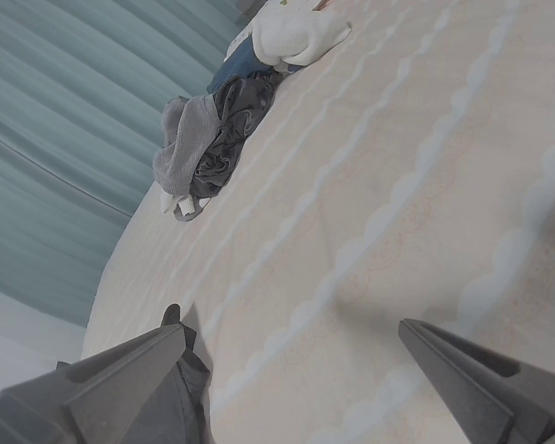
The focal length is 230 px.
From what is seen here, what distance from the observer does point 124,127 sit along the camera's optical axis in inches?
51.32

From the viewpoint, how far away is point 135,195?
1574 millimetres

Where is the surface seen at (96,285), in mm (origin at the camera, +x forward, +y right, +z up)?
(1839, -1699, -608)

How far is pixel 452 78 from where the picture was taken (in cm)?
13.7

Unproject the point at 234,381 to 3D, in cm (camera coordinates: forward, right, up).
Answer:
(17.2, -3.6, -13.3)

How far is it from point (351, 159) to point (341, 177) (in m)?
0.019

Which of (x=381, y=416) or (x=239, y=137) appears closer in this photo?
(x=381, y=416)

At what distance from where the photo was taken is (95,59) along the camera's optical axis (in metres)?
1.007

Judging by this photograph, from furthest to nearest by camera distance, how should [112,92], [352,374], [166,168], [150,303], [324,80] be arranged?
1. [112,92]
2. [150,303]
3. [166,168]
4. [324,80]
5. [352,374]

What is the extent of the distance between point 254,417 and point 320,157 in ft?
0.749

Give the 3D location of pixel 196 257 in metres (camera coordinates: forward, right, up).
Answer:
(0.327, -0.116, -0.051)

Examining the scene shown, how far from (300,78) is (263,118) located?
95 millimetres

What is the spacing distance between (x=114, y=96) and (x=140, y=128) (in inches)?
10.85

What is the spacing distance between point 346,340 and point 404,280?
48 mm

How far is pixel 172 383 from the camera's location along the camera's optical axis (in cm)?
19.2

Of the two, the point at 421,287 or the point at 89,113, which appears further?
the point at 89,113

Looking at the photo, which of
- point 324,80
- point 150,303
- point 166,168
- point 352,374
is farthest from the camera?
point 150,303

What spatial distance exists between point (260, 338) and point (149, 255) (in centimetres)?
48.3

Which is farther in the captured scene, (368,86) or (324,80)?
(324,80)

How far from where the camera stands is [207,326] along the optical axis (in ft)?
0.769

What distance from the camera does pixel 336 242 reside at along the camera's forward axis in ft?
0.537

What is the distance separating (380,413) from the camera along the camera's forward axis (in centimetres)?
9.2

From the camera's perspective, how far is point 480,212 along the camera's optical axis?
0.322ft
